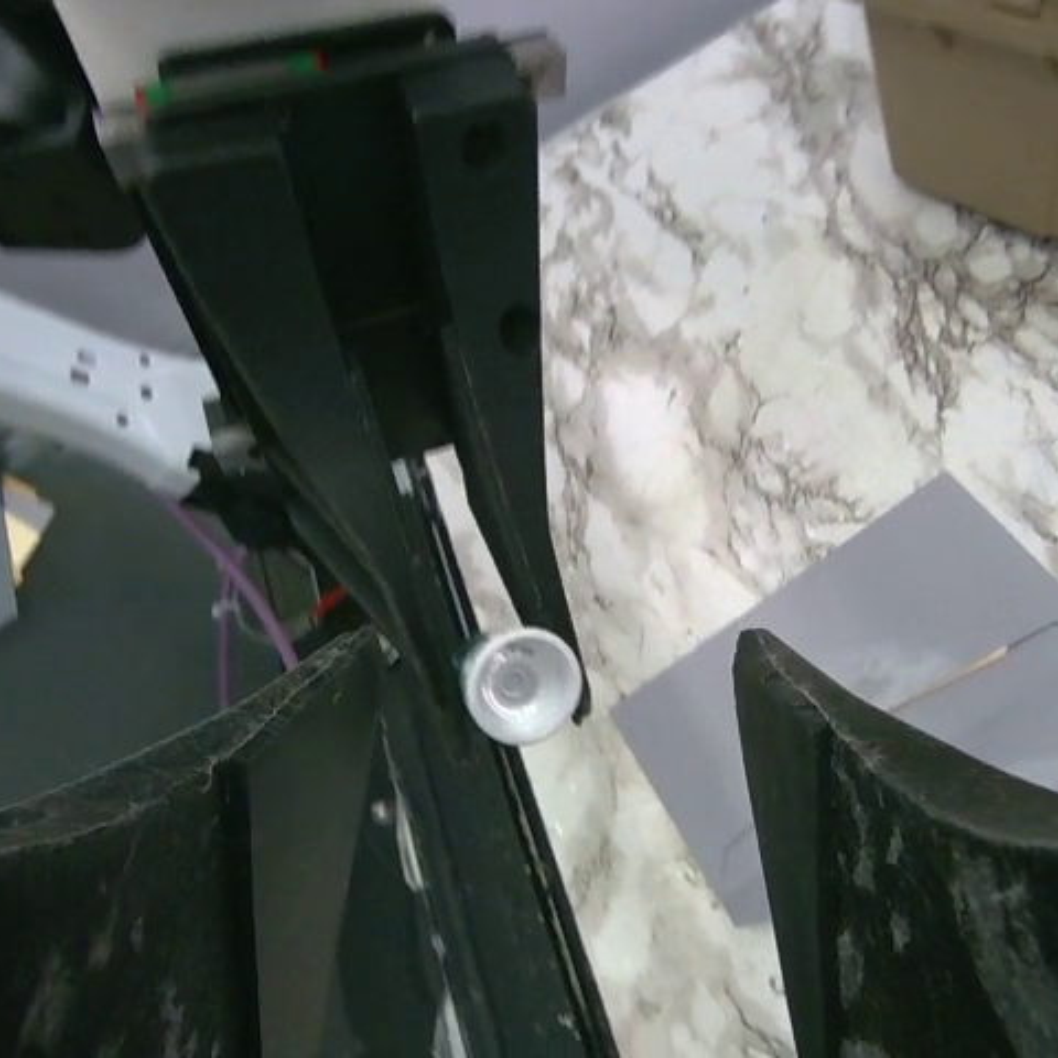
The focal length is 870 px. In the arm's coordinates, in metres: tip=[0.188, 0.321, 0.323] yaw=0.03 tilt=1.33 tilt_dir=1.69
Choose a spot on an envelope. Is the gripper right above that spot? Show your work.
Envelope: at (926, 616)
Spot straight below the gripper: (554, 648)
Gap right in the image ≈ 0.074 m
Gap up in the image ≈ 0.099 m
Image right, in the arm's axes = (cos(yaw), sin(yaw)) = (cos(0.03), sin(0.03)) = (1.000, 0.030)
Image up, in the arm's axes = (-sin(yaw), cos(yaw)) = (-0.030, 1.000)
Move = gap right * image right + gap up * image up = 0.074 * (1.000, 0.030) + 0.099 * (-0.030, 1.000) = (0.071, 0.101) m
Goal = tip + move = (0.188, 0.321) + (0.071, 0.101) = (0.259, 0.422) m
Length of the move = sqrt(0.071^2 + 0.101^2) = 0.123 m
Lined up (within 0.02 m)? 0.123 >= 0.02, so no
